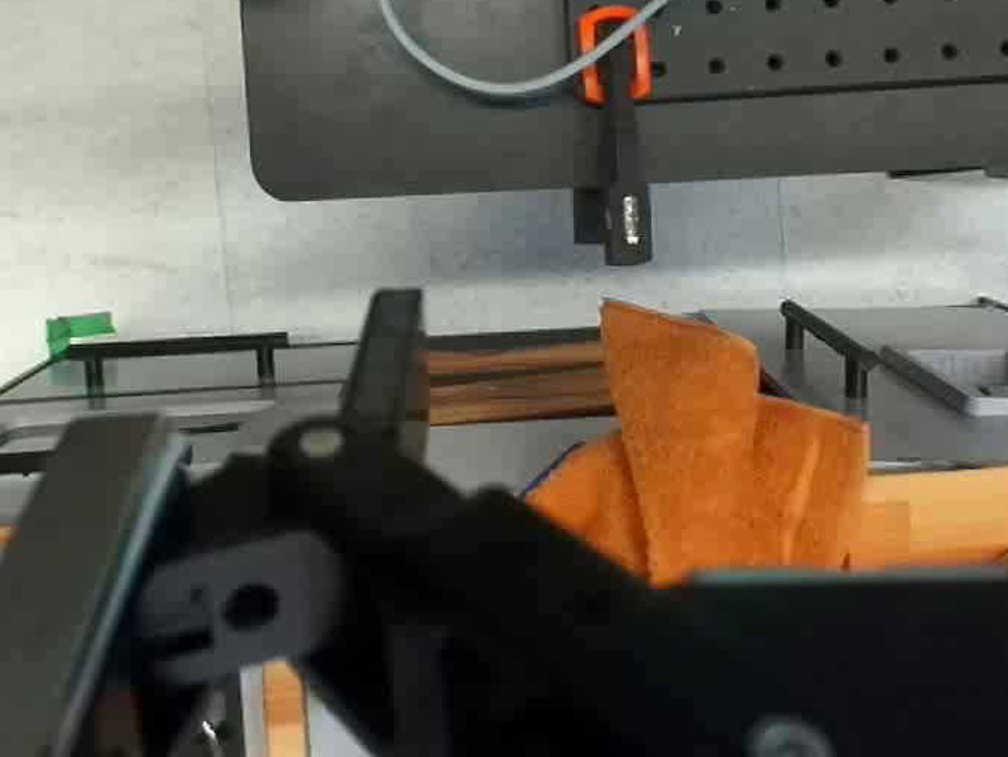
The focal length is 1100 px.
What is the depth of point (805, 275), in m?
1.325
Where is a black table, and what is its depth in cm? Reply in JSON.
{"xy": [429, 144], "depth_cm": 58.0}
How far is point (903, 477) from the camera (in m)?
0.673
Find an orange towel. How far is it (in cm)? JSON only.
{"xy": [730, 457], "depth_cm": 64.6}
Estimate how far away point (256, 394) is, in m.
1.040
